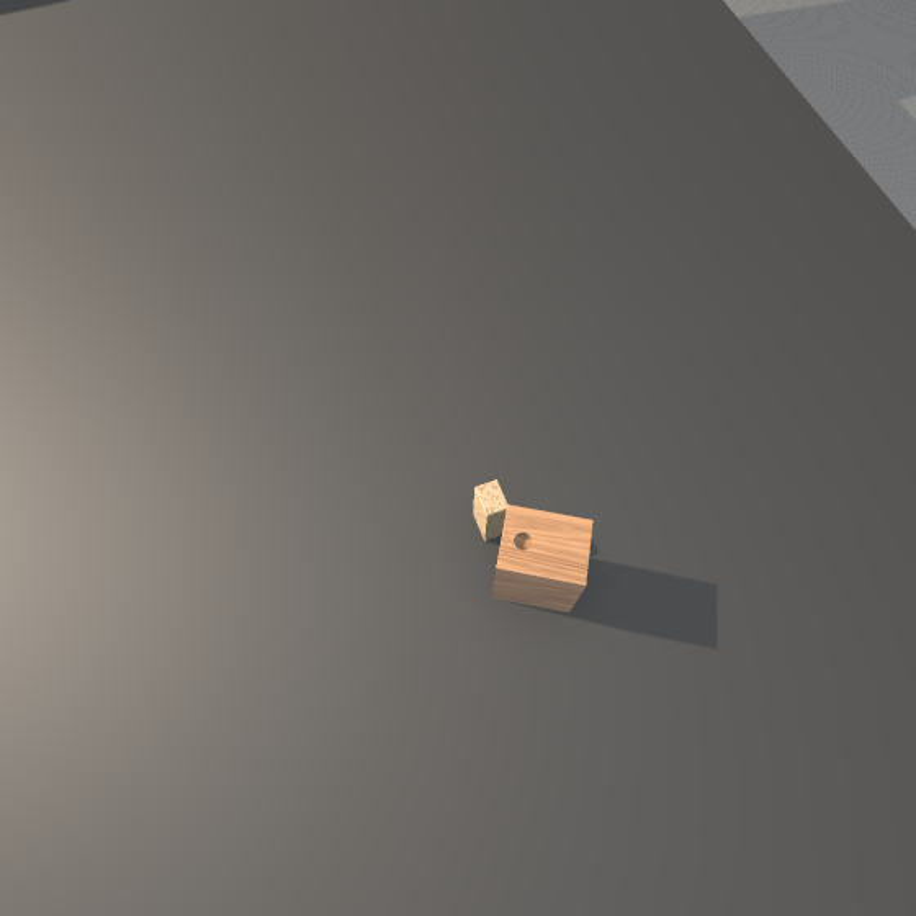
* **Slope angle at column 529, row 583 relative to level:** 89 deg
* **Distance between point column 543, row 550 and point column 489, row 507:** 0.057 m
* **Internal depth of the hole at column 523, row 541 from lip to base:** 0.006 m
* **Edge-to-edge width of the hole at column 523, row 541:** 0.013 m
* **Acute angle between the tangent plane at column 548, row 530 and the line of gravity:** 90 deg
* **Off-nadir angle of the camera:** 28 deg
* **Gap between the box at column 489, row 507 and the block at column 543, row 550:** 0.004 m
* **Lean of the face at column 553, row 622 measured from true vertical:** 90 deg
